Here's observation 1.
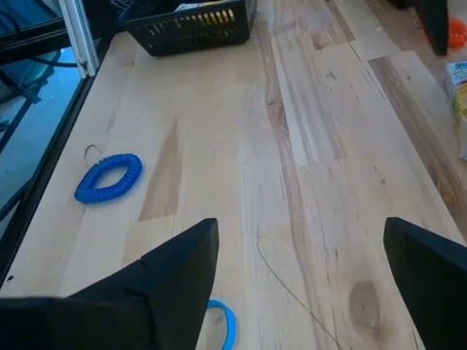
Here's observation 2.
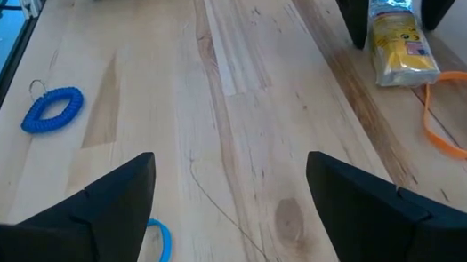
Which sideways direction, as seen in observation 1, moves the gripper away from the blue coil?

right

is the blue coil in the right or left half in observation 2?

left

